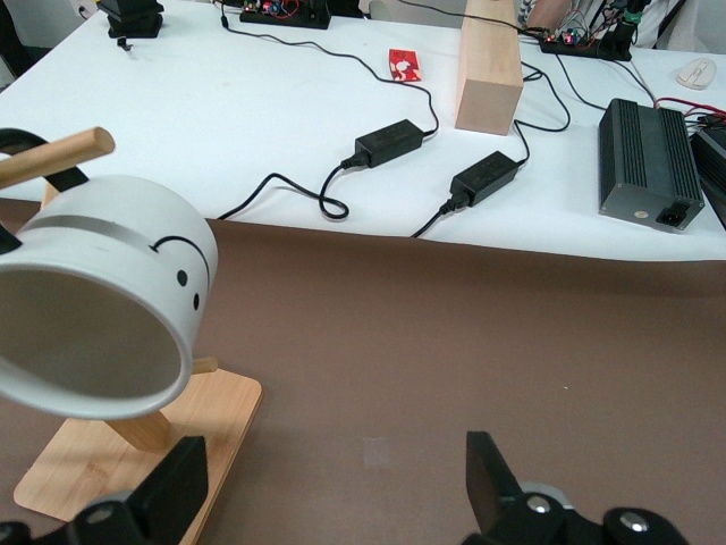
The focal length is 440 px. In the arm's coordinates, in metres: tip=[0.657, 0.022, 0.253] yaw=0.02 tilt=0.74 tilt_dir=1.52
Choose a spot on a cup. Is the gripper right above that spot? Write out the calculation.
Cup: at (98, 302)
Spot straight below the gripper: (337, 535)
Offset right in the picture ≈ -0.127 m
Offset up in the picture ≈ 0.079 m
Picture right, in the arm's axes = (cos(yaw), sin(yaw)) = (cos(0.02), sin(0.02)) = (1.000, 0.020)
Picture up, in the arm's axes = (-sin(yaw), cos(yaw)) = (-0.020, 1.000)
Move = offset right × picture right + offset up × picture up = -0.127 × (1.000, 0.020) + 0.079 × (-0.020, 1.000) = (-0.129, 0.076) m
Target = tip + move = (0.657, 0.022) + (-0.129, 0.076) = (0.528, 0.098) m
Length of the move = √((-0.129)² + 0.076²) = 0.150 m
Lined up (within 0.02 m)? 0.150 ≥ 0.02, so no
